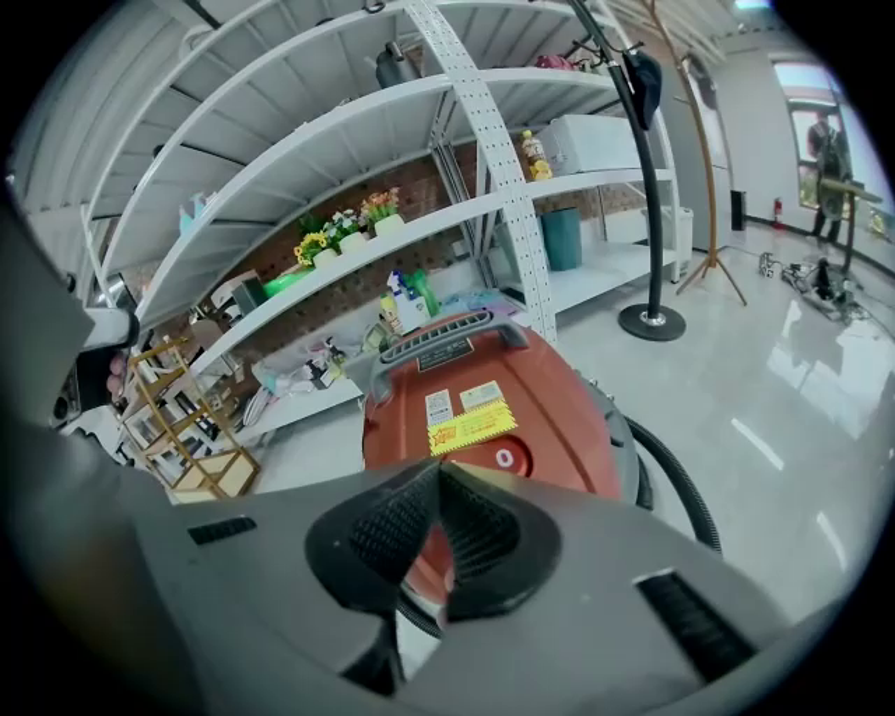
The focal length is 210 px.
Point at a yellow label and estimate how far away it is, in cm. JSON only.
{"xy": [473, 428], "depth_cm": 14.1}
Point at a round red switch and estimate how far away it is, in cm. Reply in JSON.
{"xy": [506, 459], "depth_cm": 11.6}
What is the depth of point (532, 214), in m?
0.576
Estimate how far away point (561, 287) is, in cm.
81.9
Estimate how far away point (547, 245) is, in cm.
90.4
